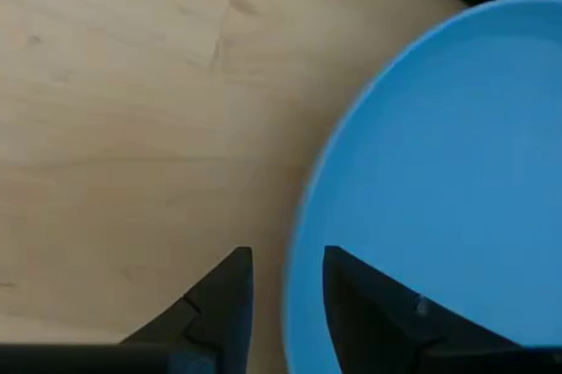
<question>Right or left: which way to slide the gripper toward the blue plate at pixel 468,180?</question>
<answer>Right.</answer>
